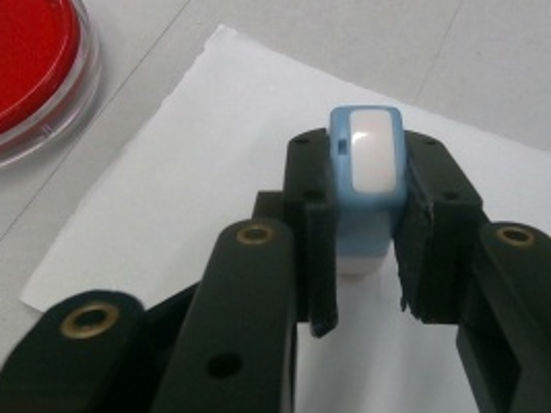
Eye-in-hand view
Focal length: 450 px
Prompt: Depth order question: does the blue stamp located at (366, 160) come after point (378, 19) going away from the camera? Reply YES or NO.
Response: NO

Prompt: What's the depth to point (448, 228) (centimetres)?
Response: 8.1 centimetres

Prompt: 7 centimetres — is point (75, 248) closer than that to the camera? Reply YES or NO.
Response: NO

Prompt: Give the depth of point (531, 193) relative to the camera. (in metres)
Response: 0.131 metres

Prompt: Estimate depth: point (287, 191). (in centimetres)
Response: 8.9 centimetres

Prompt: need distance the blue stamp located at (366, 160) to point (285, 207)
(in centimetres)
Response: 2.4 centimetres

